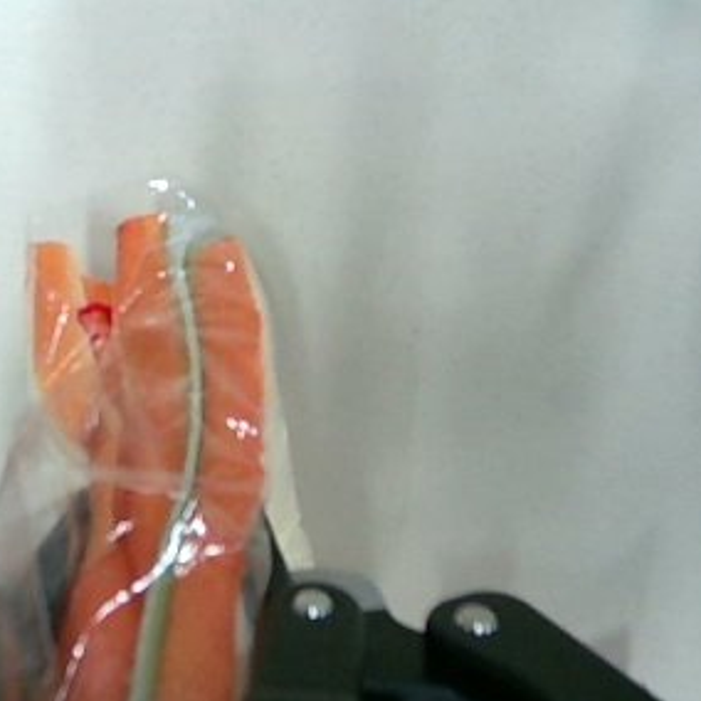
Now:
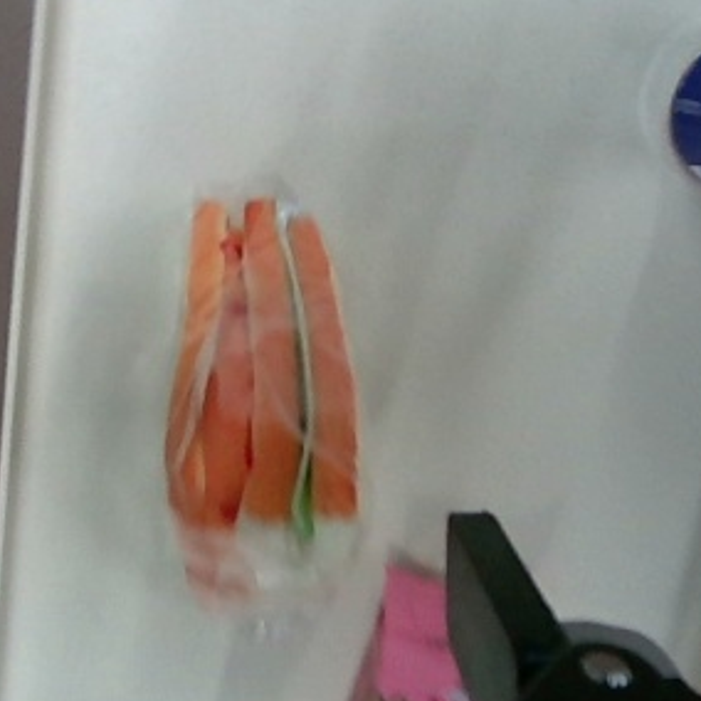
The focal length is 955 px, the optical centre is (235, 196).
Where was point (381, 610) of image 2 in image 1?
out of view
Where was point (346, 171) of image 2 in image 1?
[257, 112]
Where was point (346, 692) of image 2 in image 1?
out of view
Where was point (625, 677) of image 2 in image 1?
on the gripper
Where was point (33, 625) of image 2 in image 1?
out of view
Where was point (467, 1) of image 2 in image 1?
out of view
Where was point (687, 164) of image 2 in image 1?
out of view
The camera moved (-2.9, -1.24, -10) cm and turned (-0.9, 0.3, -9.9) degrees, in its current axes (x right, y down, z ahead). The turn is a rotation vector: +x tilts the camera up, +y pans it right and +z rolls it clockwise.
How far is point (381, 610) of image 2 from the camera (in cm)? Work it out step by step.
In image 1: out of view, so can't triangulate
Depth ≈ 34.1 cm
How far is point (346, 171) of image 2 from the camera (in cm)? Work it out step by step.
In image 1: (257, 112)
Lens distortion: small
With the camera's turn undone = (257, 112) rotated by (0.9, -0.3, 9.9) degrees = (267, 102)
Disparity in x = 267 - 346 = -79 px
Pixels from centre = 267 - 235 = 32 px
Depth = (focal length * move right - pixels from centre * move ahead) / disparity = (955 * (-2.9) - 32 * (-10)) / (-79) = (-2769.5 - (-320)) / (-79) = -2449.5 / (-79) = 31.0 cm
